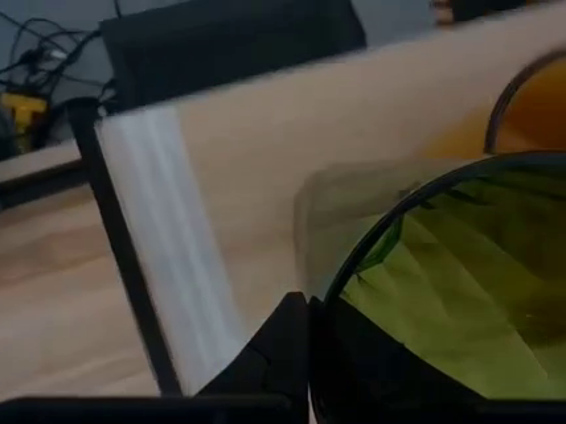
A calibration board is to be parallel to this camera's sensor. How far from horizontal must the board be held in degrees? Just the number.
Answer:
9
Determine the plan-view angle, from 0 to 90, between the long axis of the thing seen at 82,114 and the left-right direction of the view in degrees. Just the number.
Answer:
75
